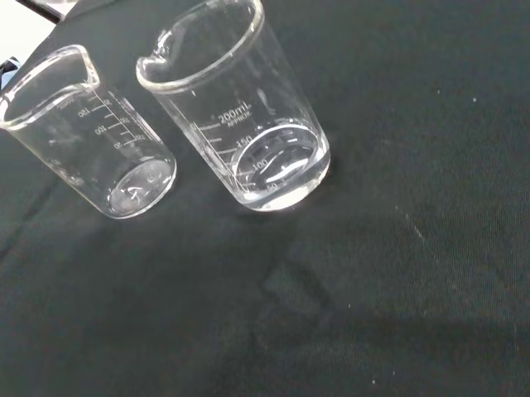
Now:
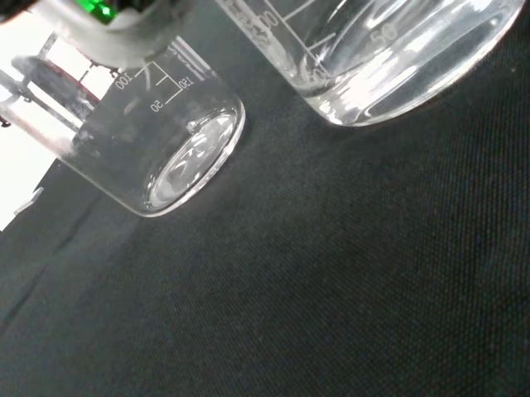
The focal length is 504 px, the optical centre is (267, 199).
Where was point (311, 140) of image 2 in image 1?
[215, 204]
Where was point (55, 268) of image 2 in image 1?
[30, 231]
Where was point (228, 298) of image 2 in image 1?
[172, 277]
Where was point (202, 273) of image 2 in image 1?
[156, 262]
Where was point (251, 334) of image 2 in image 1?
[184, 294]
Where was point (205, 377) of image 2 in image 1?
[163, 309]
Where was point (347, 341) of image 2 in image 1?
[223, 301]
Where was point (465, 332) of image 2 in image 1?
[259, 302]
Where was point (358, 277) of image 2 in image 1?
[229, 279]
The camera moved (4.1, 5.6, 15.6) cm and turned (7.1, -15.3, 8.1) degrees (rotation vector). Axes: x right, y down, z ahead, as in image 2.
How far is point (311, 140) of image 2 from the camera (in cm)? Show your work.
In image 1: (215, 204)
Lens distortion: small
Corrected for the turn = (215, 204) rotated by (-7.1, 15.3, -8.1) degrees = (356, 265)
Parallax in y = 265 - 140 = 125 px
Pixels from centre = 265 - 199 = 66 px
Depth = (focal length * move down - pixels from centre * move ahead) / parallax = (504 * 5.6 - 66 * 15.6) / 125 = (2822.4 - 1029.6) / 125 = 1792.8 / 125 = 14.3 cm
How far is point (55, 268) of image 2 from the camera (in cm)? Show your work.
In image 1: (30, 231)
Lens distortion: small
Corrected for the turn = (30, 231) rotated by (-7.1, 15.3, -8.1) degrees = (187, 312)
Parallax in x = 187 - 55 = 132 px
Pixels from centre = 187 - 267 = -80 px
Depth = (focal length * move right - pixels from centre * move ahead) / parallax = (504 * 4.1 - (-80) * 15.6) / 132 = (2066.4 - (-1248)) / 132 = 3314.4 / 132 = 25.1 cm
